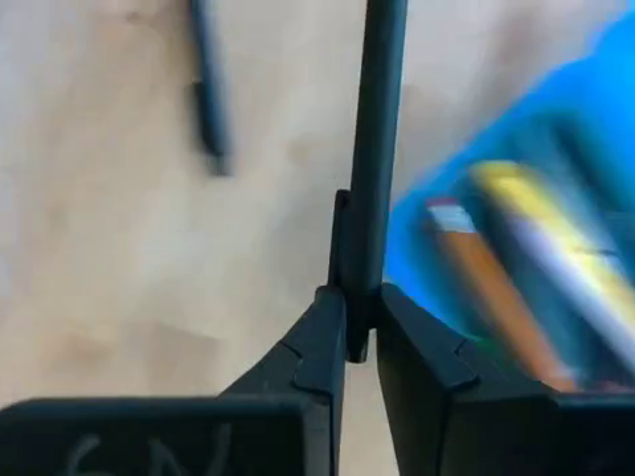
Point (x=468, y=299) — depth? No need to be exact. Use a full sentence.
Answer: From the viewpoint of this photo, point (x=468, y=299) is 193 mm away.
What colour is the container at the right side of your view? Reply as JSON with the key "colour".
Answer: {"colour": "blue"}
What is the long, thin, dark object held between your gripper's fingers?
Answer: A pen
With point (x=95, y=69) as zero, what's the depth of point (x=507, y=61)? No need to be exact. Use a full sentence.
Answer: The distance from the camera to point (x=507, y=61) exceeds that to point (x=95, y=69) by 35 mm.
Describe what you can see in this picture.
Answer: Your black gripper is holding a dark pen over a light wood-like surface, with another dark pen lying at the upper left and a blue container of colourful pens or markers on the right.
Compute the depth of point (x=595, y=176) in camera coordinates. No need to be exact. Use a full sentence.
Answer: Point (x=595, y=176) lies at roughly 214 mm from the camera.
